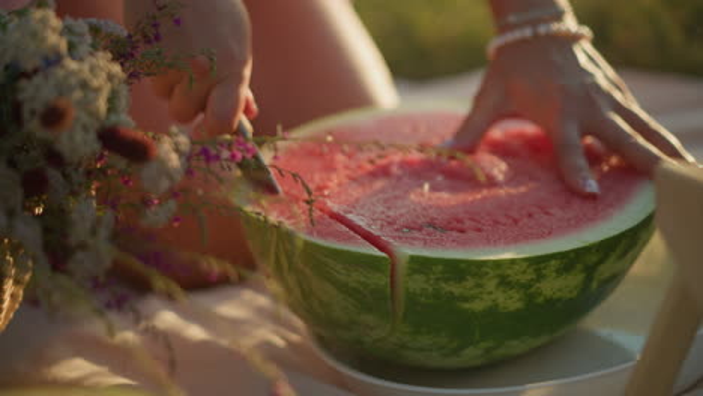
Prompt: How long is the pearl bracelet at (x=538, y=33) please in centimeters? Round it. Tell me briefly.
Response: My estimate is 7 cm.

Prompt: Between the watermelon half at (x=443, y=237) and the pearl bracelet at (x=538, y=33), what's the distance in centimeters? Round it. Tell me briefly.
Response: That's roughly 18 cm.

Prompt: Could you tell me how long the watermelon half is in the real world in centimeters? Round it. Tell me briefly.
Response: I'd guess 24 cm.

